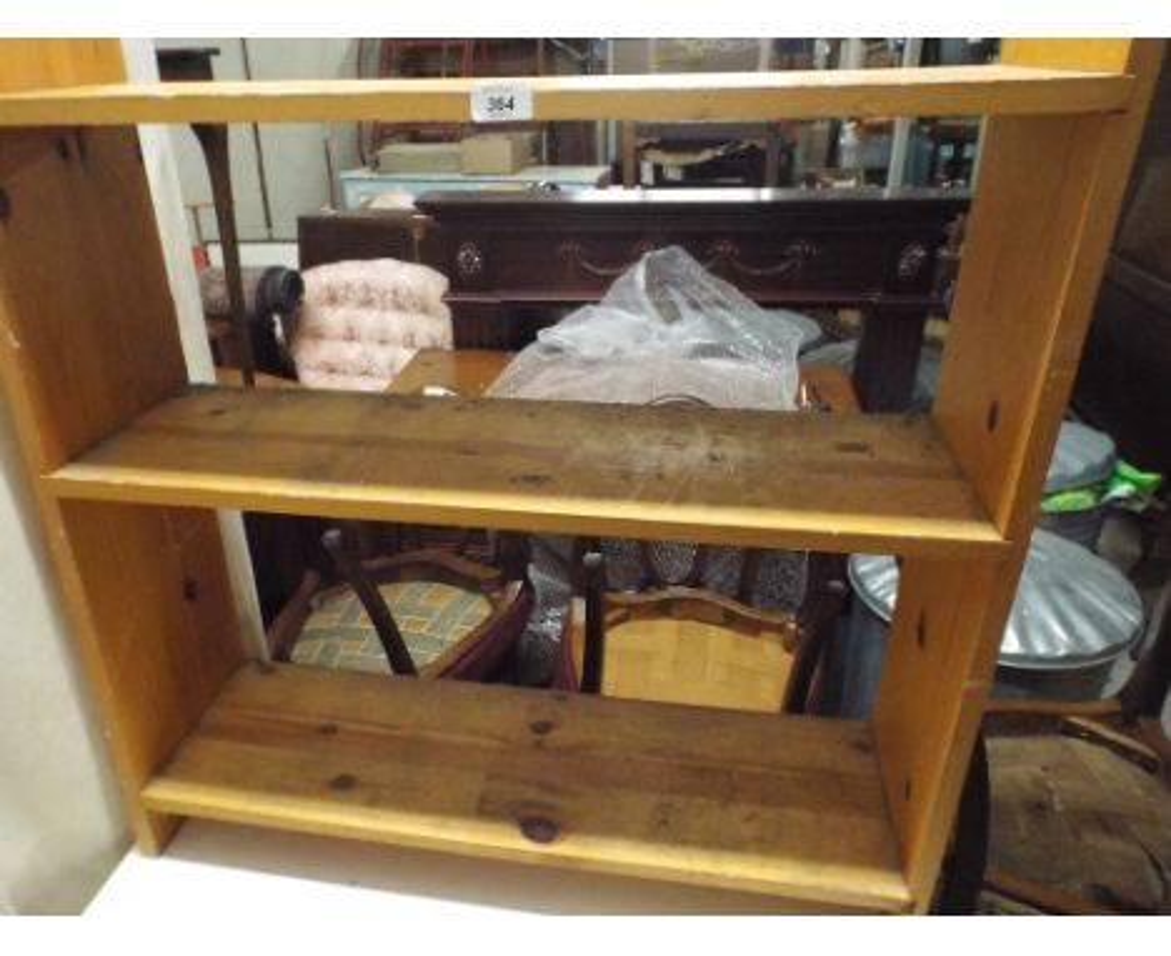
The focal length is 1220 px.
the bottom shelf at column 549, row 779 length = 0.77 m
straight-line distance the bottom shelf at column 549, row 779 to the upholstered seat cushion at column 411, row 614 = 0.69 m
the metal bucket at column 1034, row 636 → the cardboard box at column 419, row 158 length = 3.22 m
